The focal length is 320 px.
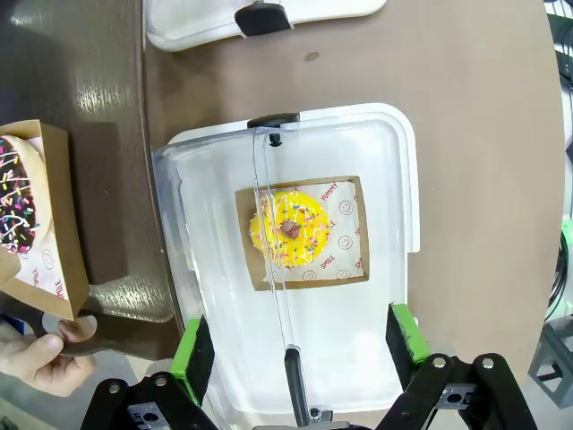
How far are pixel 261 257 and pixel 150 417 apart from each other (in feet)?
1.035

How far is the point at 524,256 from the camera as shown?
0.381m

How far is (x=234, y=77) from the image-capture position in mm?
371

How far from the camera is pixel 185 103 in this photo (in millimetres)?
388

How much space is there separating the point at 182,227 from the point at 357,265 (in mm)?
235

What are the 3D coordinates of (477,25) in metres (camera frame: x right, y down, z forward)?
(0.245, -0.247, 0.308)

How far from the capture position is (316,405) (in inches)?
18.58

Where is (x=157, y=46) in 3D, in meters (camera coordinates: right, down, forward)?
(-0.163, -0.219, 0.347)

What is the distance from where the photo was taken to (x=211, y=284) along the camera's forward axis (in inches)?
17.56

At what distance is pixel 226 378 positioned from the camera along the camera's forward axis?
1.612ft

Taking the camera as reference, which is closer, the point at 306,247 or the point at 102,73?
the point at 102,73

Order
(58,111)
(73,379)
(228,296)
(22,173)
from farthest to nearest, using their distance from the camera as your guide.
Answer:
(228,296) → (73,379) → (58,111) → (22,173)

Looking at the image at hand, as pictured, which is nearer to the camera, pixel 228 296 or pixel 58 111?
pixel 58 111

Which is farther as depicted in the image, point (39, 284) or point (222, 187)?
point (222, 187)

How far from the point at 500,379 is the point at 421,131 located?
337 millimetres

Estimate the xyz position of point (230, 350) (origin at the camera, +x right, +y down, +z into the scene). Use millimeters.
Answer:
(-87, 208, 479)

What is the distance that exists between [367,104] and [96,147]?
10.79 inches

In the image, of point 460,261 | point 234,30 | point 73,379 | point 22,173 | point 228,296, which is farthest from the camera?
point 228,296

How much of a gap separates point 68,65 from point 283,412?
0.550 meters

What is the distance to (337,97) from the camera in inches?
14.24

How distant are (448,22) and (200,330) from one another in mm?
420

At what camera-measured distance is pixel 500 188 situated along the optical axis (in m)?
0.362

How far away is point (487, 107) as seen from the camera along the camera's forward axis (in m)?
0.337
